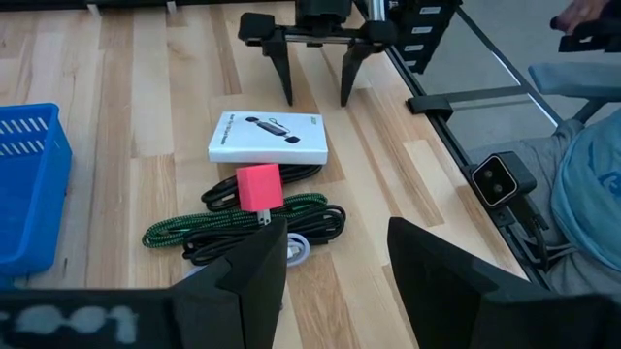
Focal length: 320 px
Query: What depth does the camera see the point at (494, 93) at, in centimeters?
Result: It's roughly 191 cm from the lens.
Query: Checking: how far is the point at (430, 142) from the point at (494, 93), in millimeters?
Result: My estimate is 1859 mm.
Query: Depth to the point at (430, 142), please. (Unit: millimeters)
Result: 397 mm or so.
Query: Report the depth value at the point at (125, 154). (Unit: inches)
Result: It's about 13 in away.
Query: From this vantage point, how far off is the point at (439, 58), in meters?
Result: It's about 2.04 m away.
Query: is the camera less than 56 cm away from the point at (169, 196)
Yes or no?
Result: Yes.
